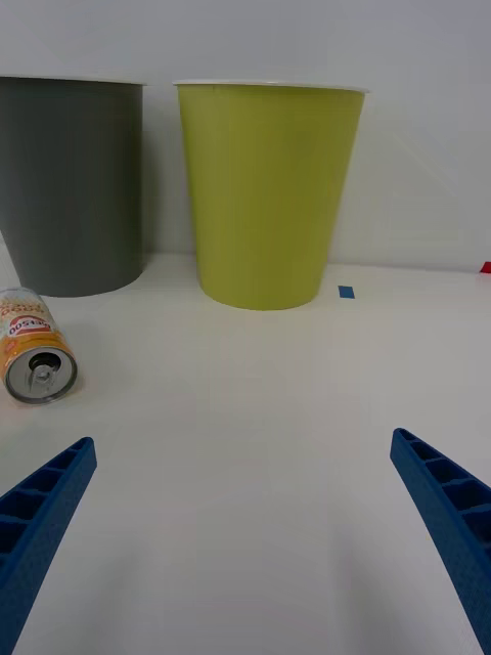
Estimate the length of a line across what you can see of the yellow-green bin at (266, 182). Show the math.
True size ≈ 22.6 cm
Opposite edges: (260, 309), (270, 83)
Size in pixels = √((270 - 260)² + (309 - 83)²) = 226 px
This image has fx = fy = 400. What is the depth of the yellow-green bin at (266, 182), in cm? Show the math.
Depth = focal length × true size / size in pixels = 400 × 22.6 / 226 = 40.0 cm
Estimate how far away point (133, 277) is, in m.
0.53
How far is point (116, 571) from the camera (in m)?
0.21
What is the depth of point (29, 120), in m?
0.37
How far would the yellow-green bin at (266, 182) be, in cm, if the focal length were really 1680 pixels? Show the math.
Depth = focal length × true size / size in pixels = 1680 × 22.6 / 226 = 168.0 cm
